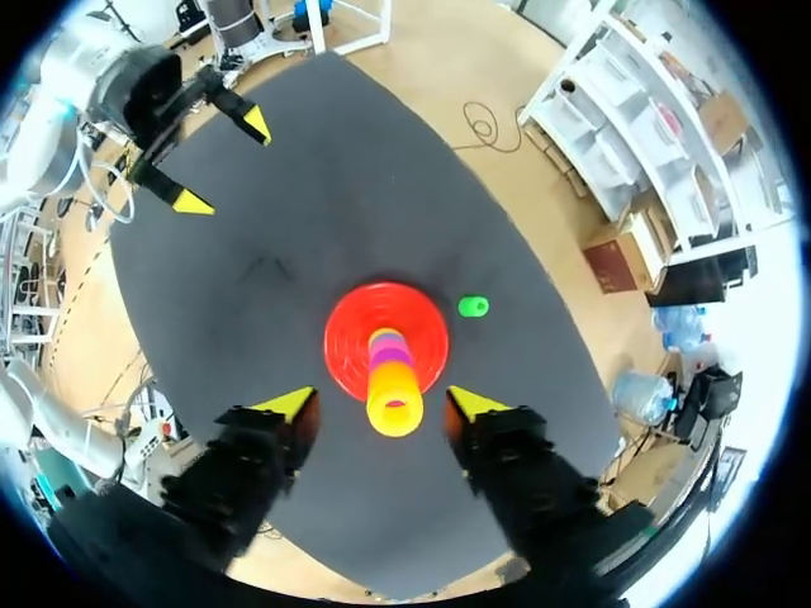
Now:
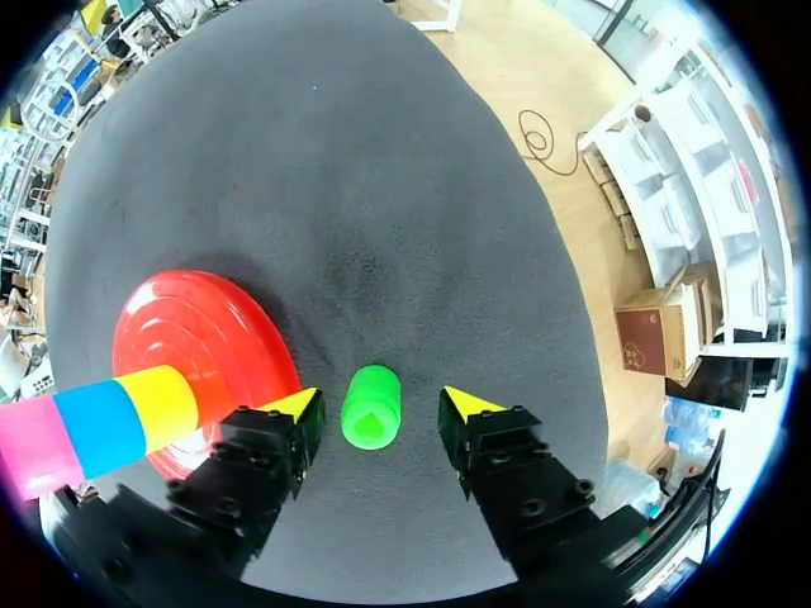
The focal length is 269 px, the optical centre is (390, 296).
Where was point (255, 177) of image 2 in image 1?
[391, 234]
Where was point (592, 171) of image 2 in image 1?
[534, 141]
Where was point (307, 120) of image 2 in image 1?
[403, 201]
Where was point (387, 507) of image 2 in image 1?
[488, 362]
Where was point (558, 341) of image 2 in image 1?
[528, 273]
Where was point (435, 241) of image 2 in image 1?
[475, 247]
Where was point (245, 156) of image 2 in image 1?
[378, 223]
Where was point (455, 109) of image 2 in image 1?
[465, 184]
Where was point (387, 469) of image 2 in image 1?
[483, 341]
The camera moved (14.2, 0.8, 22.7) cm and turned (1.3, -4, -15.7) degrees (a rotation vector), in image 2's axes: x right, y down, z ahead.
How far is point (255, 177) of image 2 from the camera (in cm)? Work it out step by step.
Same point in image 1: (391, 234)
Lens distortion: too large to triangulate
Depth ≈ 15.4 cm
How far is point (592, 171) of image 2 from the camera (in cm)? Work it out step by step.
Same point in image 1: (534, 141)
Lens distortion: too large to triangulate
Depth ≈ 93.6 cm
